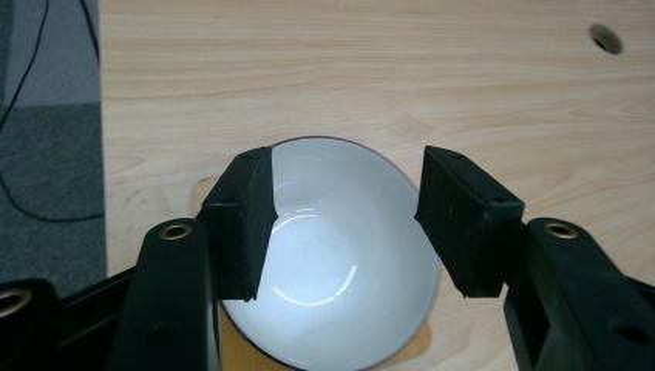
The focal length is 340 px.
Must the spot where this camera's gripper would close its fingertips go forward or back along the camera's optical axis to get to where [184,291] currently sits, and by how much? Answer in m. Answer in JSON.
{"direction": "back", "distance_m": 0.050}

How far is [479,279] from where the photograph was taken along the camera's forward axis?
0.272 feet

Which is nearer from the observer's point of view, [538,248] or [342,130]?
[538,248]

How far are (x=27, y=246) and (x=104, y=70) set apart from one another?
0.756m

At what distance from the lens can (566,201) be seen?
11.93 inches

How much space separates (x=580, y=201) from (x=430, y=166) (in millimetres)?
288

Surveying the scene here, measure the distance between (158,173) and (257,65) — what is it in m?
0.118

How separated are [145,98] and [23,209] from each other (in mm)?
792

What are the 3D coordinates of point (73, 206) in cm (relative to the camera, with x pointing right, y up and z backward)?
(-61.1, -4.9, -79.8)

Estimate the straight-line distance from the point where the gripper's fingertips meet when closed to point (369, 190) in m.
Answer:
0.091

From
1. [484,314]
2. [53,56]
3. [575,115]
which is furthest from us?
[53,56]

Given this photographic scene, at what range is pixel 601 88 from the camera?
378mm

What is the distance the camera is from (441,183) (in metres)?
0.097

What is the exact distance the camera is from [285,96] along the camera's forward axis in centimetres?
27.0

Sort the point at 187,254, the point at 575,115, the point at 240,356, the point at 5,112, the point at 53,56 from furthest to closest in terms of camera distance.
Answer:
the point at 53,56, the point at 5,112, the point at 575,115, the point at 240,356, the point at 187,254

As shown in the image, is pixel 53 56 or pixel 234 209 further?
pixel 53 56

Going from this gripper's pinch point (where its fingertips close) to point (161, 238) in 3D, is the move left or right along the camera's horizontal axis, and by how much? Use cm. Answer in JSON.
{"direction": "left", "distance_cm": 4.0}

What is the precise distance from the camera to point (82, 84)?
0.914 metres

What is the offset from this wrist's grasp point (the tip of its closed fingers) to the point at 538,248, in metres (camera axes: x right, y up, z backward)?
(0.038, -0.017, 0.040)

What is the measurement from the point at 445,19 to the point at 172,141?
304mm

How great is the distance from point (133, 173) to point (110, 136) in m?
0.032

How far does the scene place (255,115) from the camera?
0.257 metres

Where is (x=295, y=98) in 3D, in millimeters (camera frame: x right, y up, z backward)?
(-26, 71, -272)

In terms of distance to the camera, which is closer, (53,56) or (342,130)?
(342,130)

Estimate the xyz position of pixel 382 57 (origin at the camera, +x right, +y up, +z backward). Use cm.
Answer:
(5.1, 12.0, -31.4)

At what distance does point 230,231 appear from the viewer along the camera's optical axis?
7.9 centimetres

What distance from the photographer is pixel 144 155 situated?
22.6 centimetres
